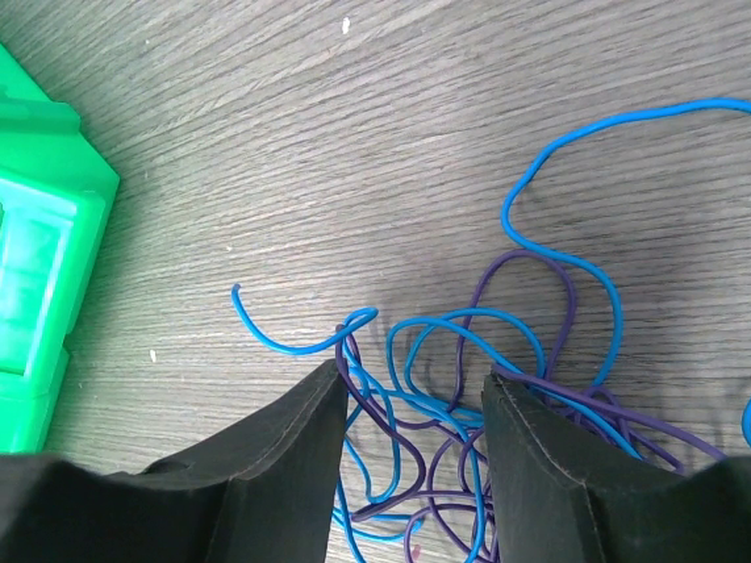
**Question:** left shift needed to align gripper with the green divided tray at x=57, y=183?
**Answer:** Yes.

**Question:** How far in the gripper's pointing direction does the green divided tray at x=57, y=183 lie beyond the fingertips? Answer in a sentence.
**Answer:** Depth-wise, along the approach, the green divided tray at x=57, y=183 lies in front of the fingers by 2.8 in.

